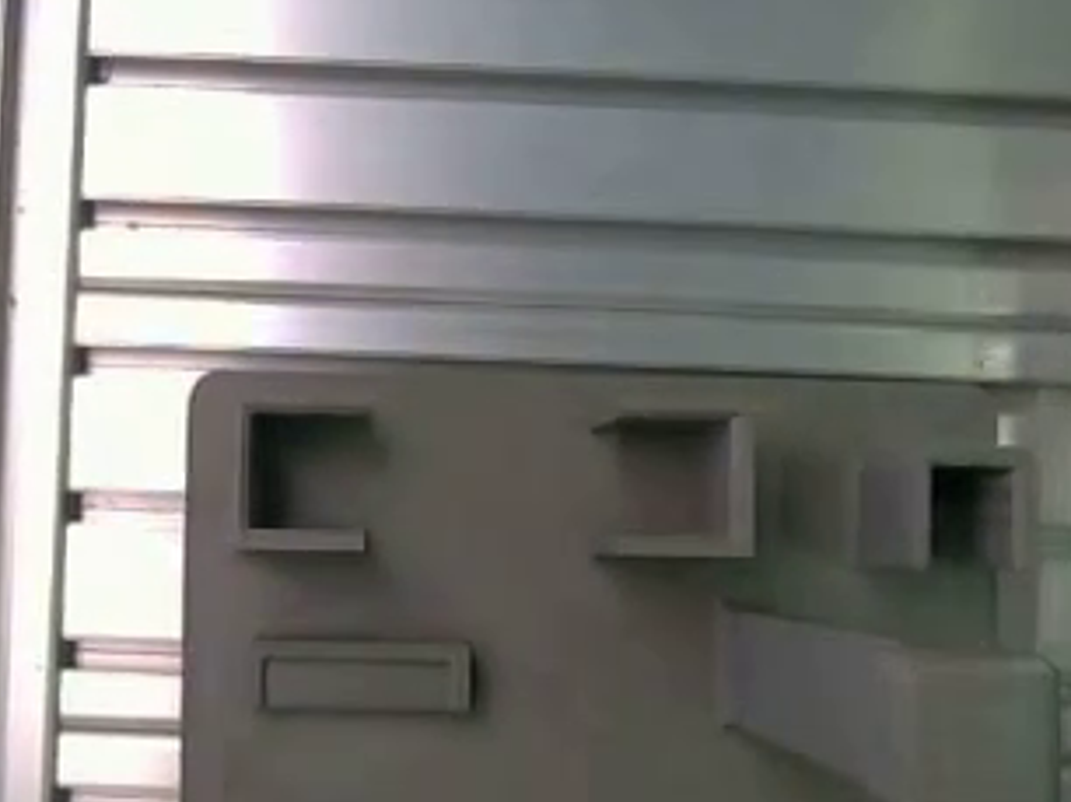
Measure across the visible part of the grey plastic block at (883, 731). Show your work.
True span ~ 2.8 cm
Edge pixels: (873, 797), (899, 641)
Span in pixels = sqrt((899 - 873)**2 + (797 - 641)**2) = 158 px
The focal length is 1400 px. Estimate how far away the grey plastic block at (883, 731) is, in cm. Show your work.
Depth = focal length * true span / span in pixels = 1400 * 2.8 / 158 = 24.8 cm
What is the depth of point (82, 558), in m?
0.378
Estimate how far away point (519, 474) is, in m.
0.372
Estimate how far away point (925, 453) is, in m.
0.335
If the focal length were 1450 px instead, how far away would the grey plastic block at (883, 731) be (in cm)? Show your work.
Depth = focal length * true span / span in pixels = 1450 * 2.8 / 158 = 25.7 cm
